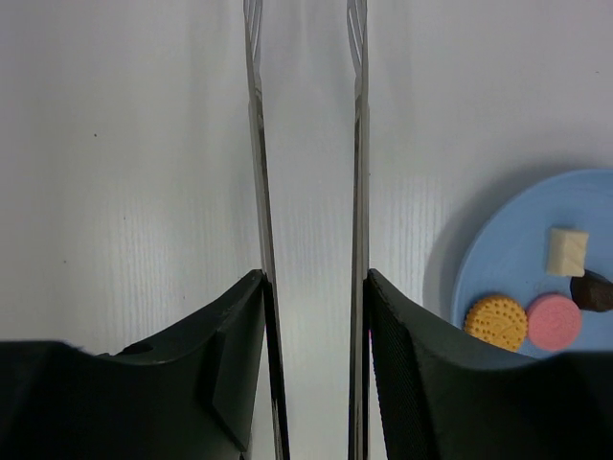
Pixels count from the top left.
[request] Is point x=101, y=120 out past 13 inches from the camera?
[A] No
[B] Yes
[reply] [A]
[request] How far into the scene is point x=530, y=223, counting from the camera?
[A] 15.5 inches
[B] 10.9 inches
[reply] [B]
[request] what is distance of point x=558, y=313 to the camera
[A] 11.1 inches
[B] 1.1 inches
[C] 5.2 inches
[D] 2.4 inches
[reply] [A]
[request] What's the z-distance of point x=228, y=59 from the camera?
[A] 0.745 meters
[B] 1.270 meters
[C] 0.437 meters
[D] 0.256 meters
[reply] [D]
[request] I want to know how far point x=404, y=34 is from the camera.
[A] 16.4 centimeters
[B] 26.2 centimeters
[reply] [B]
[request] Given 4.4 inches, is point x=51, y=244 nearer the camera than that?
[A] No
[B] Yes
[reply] [A]
